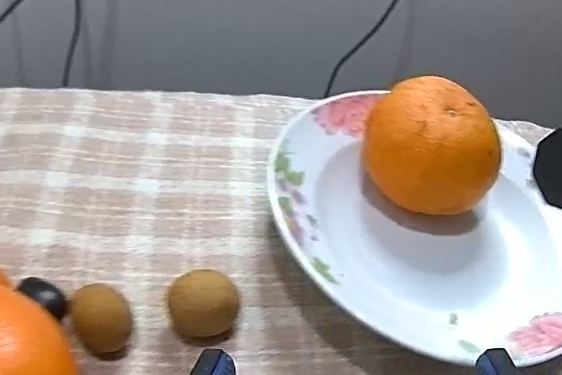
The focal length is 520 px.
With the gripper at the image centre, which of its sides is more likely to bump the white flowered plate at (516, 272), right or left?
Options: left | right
right
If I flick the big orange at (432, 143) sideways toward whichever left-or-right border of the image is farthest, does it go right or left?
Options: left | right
left
